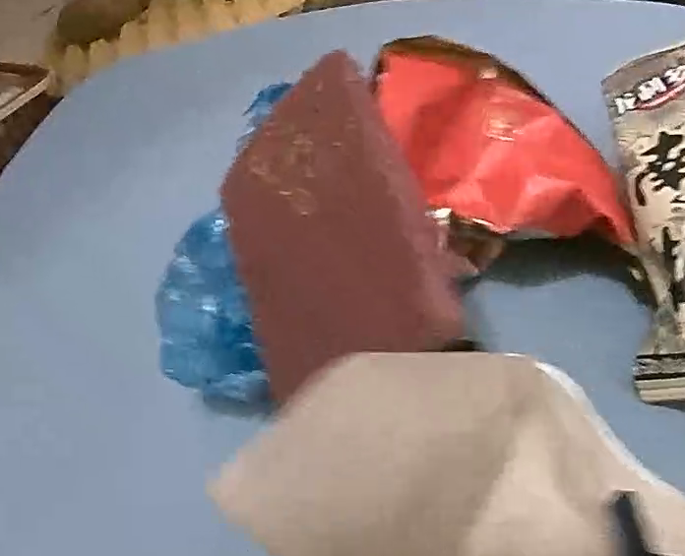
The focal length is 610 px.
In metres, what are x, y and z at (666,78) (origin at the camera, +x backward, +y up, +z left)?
(-0.158, 0.064, -0.092)

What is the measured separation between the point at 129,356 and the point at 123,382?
1.0 centimetres

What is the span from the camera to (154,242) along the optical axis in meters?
0.229

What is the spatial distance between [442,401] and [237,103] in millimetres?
249

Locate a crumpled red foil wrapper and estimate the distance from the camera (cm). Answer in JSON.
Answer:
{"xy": [511, 162], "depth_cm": 15.5}

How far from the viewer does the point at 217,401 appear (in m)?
0.165

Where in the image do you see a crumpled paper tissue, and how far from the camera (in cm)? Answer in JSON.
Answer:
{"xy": [481, 517], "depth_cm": 8.8}

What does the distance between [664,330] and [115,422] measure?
0.153m

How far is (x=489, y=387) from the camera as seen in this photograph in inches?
3.91

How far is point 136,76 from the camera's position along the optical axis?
1.240 feet

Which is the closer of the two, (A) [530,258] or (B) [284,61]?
(A) [530,258]

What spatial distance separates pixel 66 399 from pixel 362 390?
0.129 metres

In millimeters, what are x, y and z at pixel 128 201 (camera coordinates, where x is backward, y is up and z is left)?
(-257, 35, 96)

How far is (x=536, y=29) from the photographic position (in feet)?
1.031

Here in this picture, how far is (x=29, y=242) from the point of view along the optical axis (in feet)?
0.840

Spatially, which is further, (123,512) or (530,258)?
(530,258)

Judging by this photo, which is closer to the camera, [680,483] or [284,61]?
[680,483]

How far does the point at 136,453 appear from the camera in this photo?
158mm

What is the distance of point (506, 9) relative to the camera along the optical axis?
0.342 meters

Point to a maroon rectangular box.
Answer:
(334,221)

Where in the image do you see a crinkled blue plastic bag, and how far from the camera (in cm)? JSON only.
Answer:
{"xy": [206, 300], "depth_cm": 14.9}
